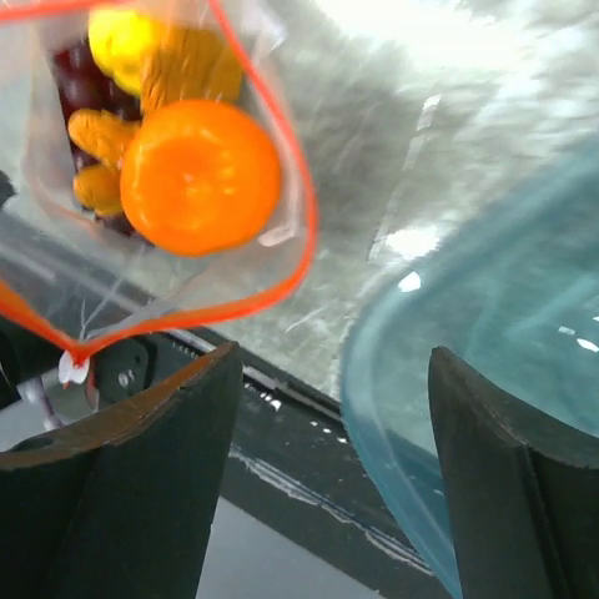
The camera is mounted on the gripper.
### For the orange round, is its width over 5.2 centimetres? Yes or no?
Yes

